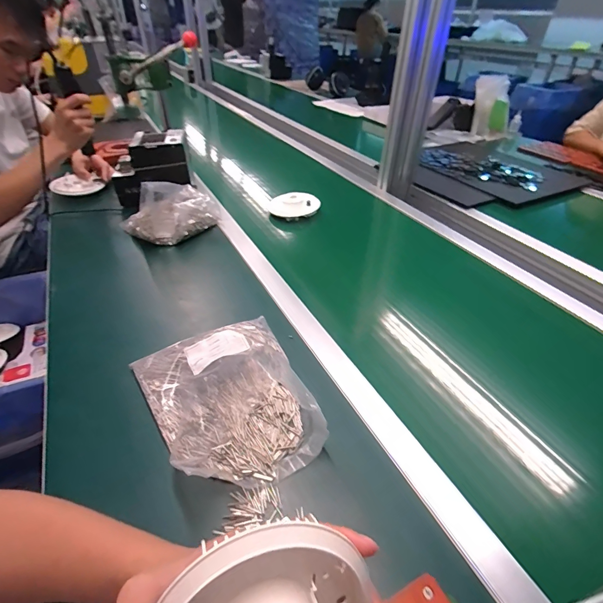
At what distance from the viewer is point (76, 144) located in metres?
0.903

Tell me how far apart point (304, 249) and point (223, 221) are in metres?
0.950

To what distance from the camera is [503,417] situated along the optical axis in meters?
0.456

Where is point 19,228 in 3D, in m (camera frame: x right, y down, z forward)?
(-0.821, -0.211, 1.053)

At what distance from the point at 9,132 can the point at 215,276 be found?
75.9cm

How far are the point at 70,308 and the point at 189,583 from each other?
0.609 meters

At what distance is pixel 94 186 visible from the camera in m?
0.957

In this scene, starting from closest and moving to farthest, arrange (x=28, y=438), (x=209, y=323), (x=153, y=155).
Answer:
(x=209, y=323) < (x=28, y=438) < (x=153, y=155)

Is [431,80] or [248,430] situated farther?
[431,80]

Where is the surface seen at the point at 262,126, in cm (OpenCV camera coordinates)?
(-22.2, -100.4, 207.3)

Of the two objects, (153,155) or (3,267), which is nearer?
(153,155)

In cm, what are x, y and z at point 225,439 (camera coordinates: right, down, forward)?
(-8.9, 16.2, 42.4)

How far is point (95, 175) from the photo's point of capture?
3.282 feet

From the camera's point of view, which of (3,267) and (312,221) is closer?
(3,267)

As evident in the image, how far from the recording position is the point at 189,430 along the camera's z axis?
42.4 centimetres

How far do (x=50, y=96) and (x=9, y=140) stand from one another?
1149 millimetres

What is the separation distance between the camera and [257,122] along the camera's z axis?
2.104m

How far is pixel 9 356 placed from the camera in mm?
908

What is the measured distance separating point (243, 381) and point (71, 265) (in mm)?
487

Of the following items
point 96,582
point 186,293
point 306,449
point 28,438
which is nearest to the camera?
point 96,582

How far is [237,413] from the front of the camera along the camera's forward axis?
0.448 metres

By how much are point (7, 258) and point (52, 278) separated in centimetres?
49.9

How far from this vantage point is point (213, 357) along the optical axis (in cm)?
46.8
